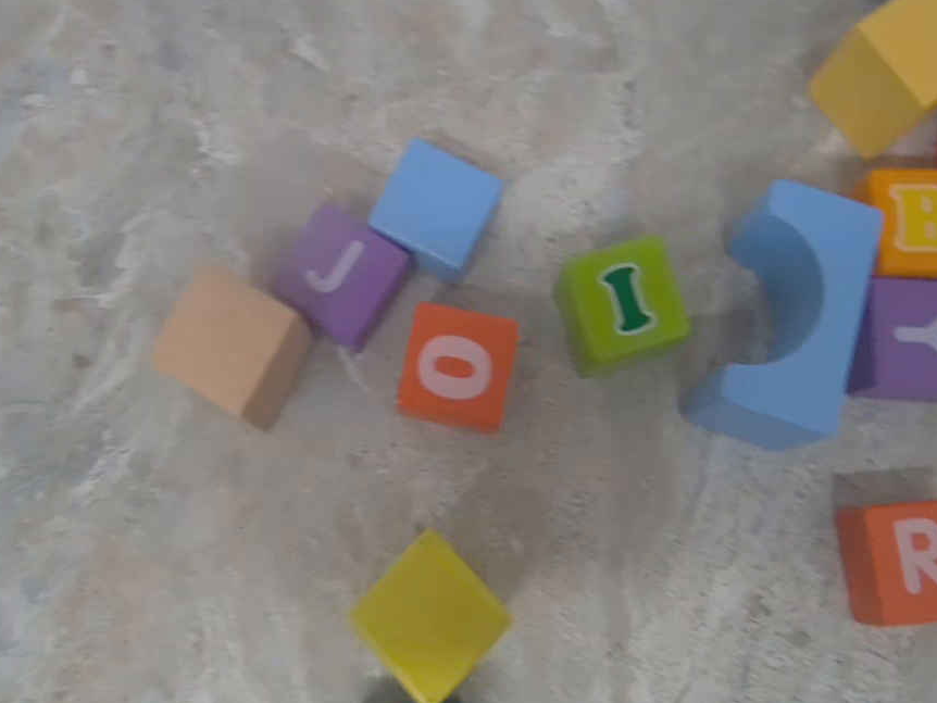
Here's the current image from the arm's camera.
(1) Where should a text box go to avoid covering the plain tan block @ (236, 341), right or left?
a: right
b: left
Solution: a
(2) If the plain tan block @ (236, 341) is dragged toward the plain yellow cube @ (432, 618), which side of the plain tan block @ (236, 341) leads, left or right?
a: right
b: left
Solution: a
(3) If this image loads line by line from the top down, which of the plain yellow cube @ (432, 618) or the plain tan block @ (236, 341) appears on screen first?
a: the plain tan block
b: the plain yellow cube
Solution: a
